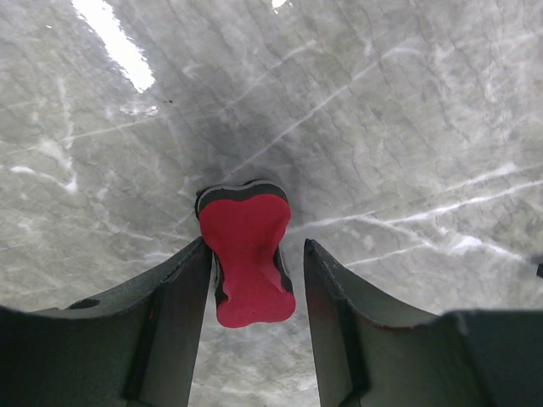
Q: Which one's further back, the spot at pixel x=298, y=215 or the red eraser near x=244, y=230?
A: The spot at pixel x=298, y=215 sits farther back.
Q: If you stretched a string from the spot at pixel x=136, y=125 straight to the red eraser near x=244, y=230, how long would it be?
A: 2.3 in
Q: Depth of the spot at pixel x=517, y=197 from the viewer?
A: About 6.6 in.
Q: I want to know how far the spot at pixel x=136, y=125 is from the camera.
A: It's roughly 5.1 in from the lens.
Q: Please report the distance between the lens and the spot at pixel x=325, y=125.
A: Approximately 5.4 in.
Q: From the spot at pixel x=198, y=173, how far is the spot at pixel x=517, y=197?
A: I'd say 6.2 in.
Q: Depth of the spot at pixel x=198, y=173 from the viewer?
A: About 5.6 in from the camera.
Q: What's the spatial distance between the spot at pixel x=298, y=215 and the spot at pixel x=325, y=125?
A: Best guess: 1.7 in.
